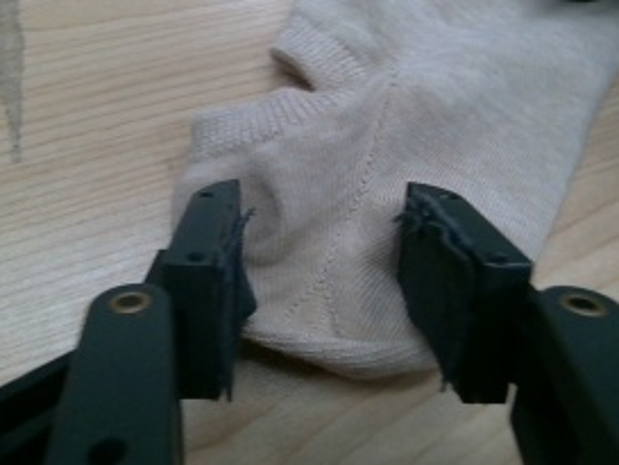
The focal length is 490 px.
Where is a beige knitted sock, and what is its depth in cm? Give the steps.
Location: (456, 66)
Edge pixels: (275, 92), (554, 213)
Apparent size = √((554 - 275)² + (213 - 92)²) = 304 px
Real size ≈ 6.6 cm
Depth = focal length × real size / apparent size = 490 × 6.6 / 304 = 10.6 cm
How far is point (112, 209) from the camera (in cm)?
11.5
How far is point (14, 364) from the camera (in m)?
0.102
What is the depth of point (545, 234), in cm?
10.5
